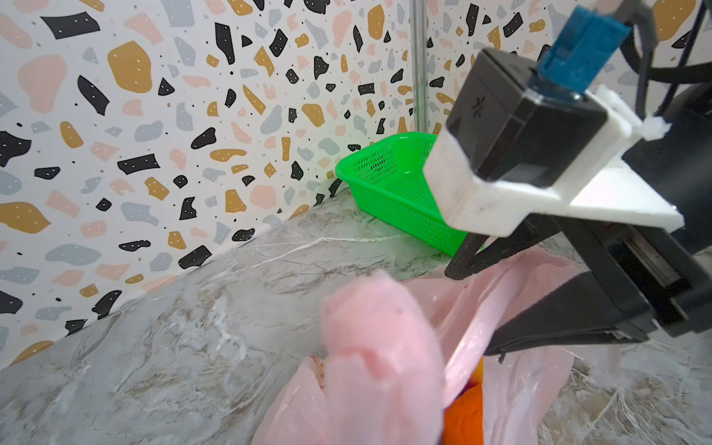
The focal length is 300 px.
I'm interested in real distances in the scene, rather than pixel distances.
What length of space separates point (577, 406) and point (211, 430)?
0.41 meters

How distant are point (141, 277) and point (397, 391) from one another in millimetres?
588

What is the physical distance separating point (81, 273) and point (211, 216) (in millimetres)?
205

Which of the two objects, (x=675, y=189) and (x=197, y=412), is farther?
(x=197, y=412)

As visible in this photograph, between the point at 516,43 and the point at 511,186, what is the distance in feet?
2.43

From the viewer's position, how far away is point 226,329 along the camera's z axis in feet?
1.55

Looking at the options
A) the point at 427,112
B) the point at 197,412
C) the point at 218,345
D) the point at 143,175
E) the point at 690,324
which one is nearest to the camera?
the point at 690,324

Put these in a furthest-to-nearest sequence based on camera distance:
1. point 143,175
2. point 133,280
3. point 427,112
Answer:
point 427,112 > point 133,280 > point 143,175

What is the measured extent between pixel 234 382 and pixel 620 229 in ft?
1.41

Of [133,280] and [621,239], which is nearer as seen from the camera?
[621,239]

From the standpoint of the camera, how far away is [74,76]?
444 millimetres

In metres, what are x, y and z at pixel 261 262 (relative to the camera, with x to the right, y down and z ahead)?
(-0.174, 0.070, 0.585)

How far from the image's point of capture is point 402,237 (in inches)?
22.97

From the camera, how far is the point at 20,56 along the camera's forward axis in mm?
409

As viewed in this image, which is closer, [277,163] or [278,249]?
[278,249]

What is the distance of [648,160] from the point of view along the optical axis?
0.12 meters

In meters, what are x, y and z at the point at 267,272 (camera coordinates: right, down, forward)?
(-0.156, 0.084, 0.561)

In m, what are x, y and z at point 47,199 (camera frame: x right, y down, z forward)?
(-0.440, -0.031, 0.469)

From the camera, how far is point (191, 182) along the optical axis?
1.903ft

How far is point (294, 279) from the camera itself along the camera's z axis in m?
0.53

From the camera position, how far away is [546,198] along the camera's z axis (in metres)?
0.08

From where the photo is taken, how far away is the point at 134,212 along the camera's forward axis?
1.772 feet

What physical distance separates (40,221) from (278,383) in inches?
16.32
